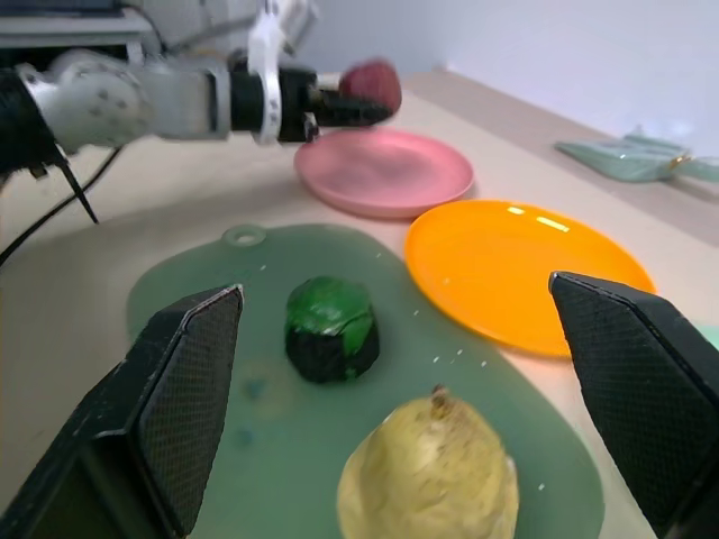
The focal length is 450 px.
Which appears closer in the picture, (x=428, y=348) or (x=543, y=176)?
(x=428, y=348)

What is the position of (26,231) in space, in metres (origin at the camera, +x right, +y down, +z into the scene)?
(-0.274, -0.030, 0.369)

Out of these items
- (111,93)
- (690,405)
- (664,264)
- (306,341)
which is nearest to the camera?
(690,405)

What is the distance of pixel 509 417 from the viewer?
0.841 feet

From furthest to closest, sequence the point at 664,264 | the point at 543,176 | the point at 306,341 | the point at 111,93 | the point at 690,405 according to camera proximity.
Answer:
the point at 543,176
the point at 664,264
the point at 111,93
the point at 306,341
the point at 690,405

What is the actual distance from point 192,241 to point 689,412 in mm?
364

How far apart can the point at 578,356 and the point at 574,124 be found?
725 mm

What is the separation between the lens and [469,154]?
0.574 metres

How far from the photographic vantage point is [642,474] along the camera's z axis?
2.76 inches

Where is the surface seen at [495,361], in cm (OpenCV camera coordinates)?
(9.3, 6.1, 29.0)

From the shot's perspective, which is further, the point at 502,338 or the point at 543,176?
the point at 543,176

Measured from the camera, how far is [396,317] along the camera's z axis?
315mm

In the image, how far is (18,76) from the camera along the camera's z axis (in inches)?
10.69

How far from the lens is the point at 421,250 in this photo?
0.379 meters

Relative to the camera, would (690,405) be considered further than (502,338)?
No

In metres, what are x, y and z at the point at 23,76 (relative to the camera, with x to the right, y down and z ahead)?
(-0.205, -0.119, 0.273)

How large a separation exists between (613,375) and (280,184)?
1.385ft

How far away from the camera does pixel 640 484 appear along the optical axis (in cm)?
7.0

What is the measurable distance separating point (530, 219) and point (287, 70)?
10.16 inches

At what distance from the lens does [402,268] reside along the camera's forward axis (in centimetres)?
36.2

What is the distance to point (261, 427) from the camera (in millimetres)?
244
